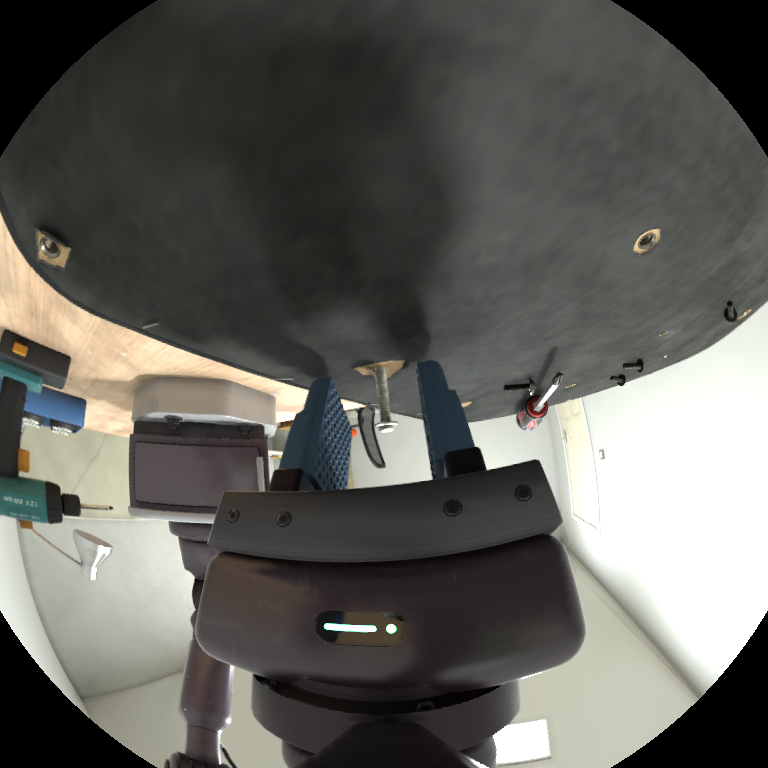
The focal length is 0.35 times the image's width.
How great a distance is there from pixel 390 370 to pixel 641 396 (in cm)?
183.2

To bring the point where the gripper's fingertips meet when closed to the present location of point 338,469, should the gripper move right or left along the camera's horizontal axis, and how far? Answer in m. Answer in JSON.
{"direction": "left", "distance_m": 0.017}

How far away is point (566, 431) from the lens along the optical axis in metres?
2.63

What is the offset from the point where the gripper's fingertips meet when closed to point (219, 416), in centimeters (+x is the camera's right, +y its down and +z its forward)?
(-18.8, 3.0, 13.7)

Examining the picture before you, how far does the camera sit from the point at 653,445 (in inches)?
38.76

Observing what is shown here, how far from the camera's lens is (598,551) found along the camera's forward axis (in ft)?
5.38

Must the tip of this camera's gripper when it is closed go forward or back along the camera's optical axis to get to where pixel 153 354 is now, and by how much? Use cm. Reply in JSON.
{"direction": "forward", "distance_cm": 6.7}

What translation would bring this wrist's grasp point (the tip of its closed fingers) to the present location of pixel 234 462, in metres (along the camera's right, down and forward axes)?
(-0.184, 0.090, 0.157)

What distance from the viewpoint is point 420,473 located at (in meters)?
3.83

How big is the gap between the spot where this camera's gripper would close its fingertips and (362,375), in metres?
0.03

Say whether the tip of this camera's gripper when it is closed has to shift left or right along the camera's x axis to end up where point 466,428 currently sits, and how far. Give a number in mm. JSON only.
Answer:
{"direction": "right", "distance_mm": 28}

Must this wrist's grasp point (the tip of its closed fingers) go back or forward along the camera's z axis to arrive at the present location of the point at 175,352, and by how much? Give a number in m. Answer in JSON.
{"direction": "forward", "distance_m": 0.073}

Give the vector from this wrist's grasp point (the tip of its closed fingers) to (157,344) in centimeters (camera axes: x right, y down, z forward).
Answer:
(-20.7, -4.4, 5.3)

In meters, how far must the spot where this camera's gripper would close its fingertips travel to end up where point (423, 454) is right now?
3.94

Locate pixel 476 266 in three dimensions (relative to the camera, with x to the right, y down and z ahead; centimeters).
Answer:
(2.7, -3.5, 7.1)

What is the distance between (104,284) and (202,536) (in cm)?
33.2

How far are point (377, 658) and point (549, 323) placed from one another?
0.14 metres

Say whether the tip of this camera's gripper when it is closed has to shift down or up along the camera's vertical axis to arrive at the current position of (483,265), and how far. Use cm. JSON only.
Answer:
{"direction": "up", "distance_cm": 4.3}

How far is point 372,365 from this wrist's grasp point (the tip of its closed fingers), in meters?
0.02

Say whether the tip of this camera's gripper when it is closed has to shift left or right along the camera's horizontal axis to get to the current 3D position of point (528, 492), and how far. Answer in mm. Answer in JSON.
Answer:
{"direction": "right", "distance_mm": 36}
